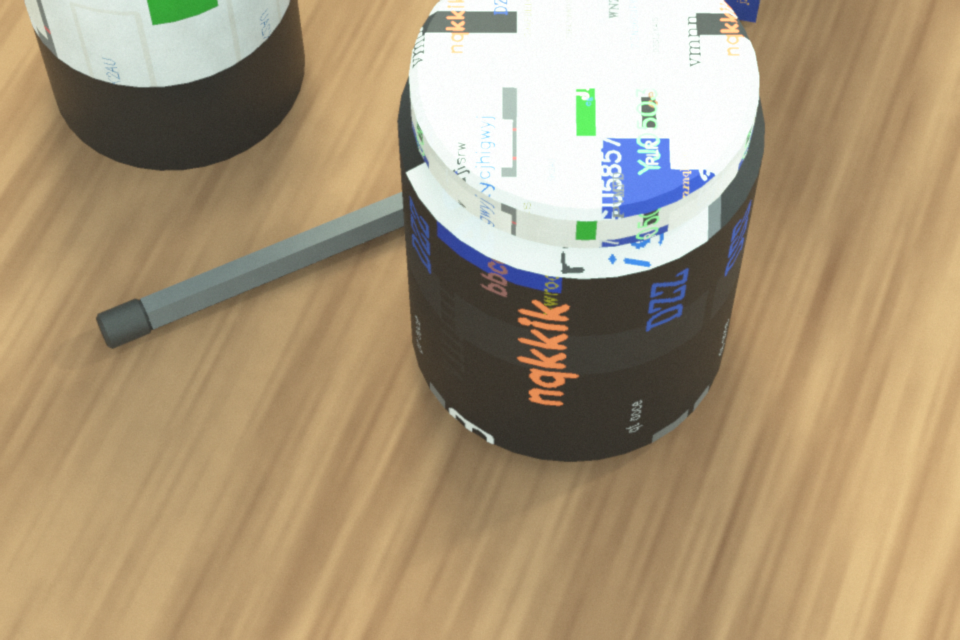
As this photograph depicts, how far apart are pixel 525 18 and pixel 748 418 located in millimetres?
139

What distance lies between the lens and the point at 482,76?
1.481 ft

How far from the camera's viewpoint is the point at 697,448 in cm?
53.4

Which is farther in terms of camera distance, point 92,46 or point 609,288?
point 92,46

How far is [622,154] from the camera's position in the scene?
0.440 meters

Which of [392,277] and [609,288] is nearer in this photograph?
[609,288]

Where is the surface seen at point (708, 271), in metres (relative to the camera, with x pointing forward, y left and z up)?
(0.467, -0.053, 0.011)

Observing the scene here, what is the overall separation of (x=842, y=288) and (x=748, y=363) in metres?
0.037

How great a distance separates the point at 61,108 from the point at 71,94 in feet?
0.068

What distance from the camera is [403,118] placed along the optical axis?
0.469 m

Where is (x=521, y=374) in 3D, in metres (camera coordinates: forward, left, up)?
(0.490, -0.010, -0.013)

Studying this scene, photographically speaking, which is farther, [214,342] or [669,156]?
[214,342]

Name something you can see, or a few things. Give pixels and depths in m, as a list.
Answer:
- pencil (249,272): 0.552 m

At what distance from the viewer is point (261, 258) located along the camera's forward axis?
554 mm

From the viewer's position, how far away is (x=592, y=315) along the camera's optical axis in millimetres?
461

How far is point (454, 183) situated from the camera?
1.457 feet

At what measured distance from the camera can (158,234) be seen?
0.570 metres

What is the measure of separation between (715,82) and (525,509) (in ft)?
0.440
